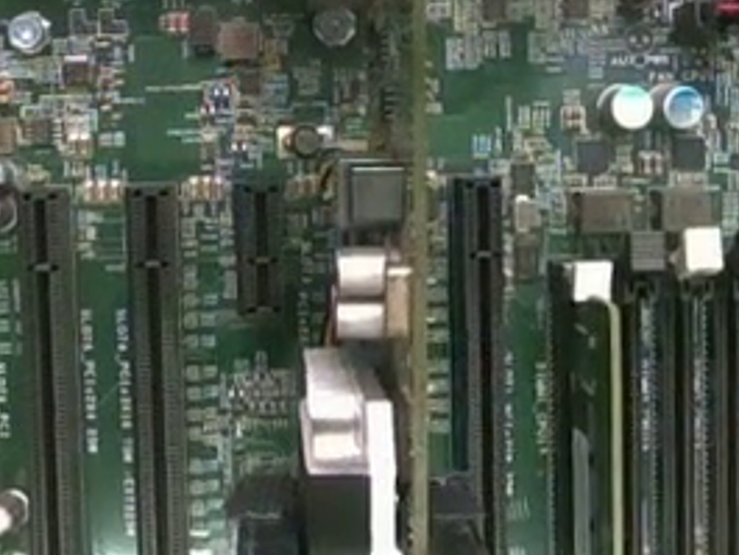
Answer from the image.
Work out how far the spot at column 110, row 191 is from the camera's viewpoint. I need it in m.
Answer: It's 0.208 metres away.
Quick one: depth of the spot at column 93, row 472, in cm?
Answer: 21.5 centimetres from the camera.
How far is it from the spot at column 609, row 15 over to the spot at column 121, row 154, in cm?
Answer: About 9.8 centimetres.
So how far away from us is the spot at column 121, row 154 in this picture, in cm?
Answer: Roughly 20.7 centimetres from the viewpoint.
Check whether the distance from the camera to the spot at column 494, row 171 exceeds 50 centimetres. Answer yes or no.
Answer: no
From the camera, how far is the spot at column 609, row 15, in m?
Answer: The camera is 0.212 metres from the spot at column 609, row 15.
